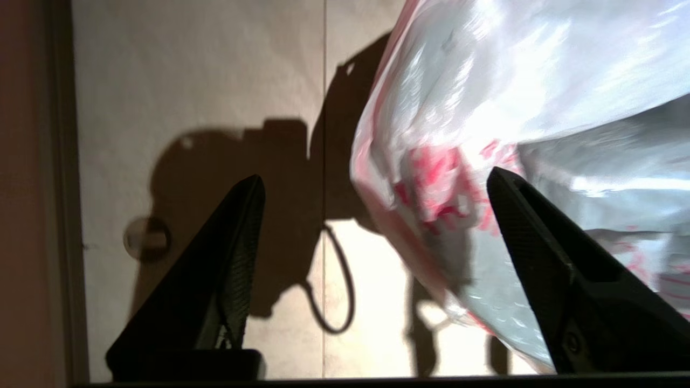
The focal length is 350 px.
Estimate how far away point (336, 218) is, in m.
0.446
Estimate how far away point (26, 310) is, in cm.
38.0
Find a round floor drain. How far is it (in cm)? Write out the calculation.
Location: (147, 233)
Endpoints: (123, 239), (170, 239)
Size in pixels = 170 - 123 = 47 px
True size ≈ 5.9 cm
Depth = focal length × true size / size in pixels = 350 × 5.9 / 47 = 43.9 cm
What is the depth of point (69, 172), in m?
0.421
